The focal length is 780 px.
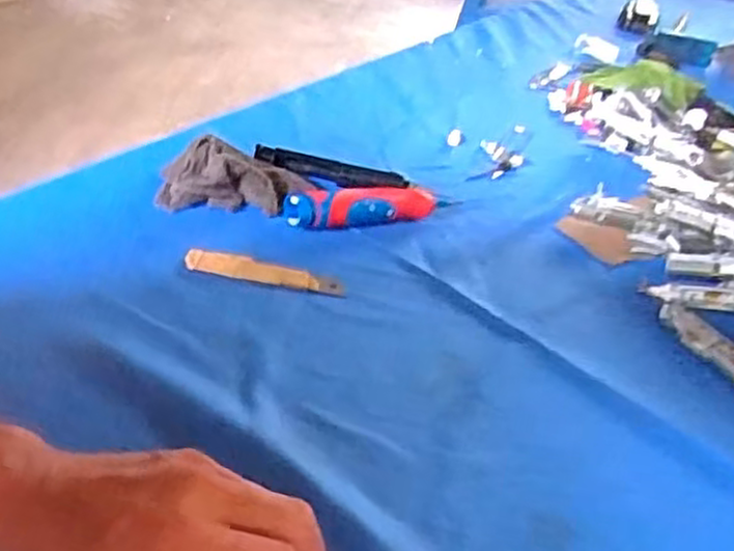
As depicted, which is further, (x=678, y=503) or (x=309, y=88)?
(x=309, y=88)

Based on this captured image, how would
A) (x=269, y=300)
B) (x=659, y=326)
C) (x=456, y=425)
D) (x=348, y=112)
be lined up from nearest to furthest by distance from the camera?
(x=456, y=425), (x=269, y=300), (x=659, y=326), (x=348, y=112)

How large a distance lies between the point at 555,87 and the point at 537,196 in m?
0.267

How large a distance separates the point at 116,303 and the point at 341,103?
41.1 cm

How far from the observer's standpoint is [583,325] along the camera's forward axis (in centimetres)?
60.5

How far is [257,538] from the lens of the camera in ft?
1.022

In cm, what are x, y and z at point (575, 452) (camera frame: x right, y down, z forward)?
(12.3, 10.8, 49.6)

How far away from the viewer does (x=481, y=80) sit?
94.2 cm

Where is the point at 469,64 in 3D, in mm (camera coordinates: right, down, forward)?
(116, -255, 964)

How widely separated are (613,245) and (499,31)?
1.600 feet

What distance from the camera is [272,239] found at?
1.995 feet

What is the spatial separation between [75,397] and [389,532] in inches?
7.69

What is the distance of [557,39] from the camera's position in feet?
3.628

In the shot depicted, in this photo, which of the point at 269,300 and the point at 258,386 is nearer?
the point at 258,386

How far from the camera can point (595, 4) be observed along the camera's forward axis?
133.0cm

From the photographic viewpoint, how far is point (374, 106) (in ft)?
2.776

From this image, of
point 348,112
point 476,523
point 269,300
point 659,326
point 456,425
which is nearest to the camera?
point 476,523

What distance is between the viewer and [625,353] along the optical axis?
588 mm

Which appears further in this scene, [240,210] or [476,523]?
[240,210]

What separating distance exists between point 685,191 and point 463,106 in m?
0.240

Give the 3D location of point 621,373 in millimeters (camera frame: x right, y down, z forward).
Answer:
(170, 67, 567)

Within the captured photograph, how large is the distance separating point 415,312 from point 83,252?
249mm

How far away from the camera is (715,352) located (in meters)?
0.595
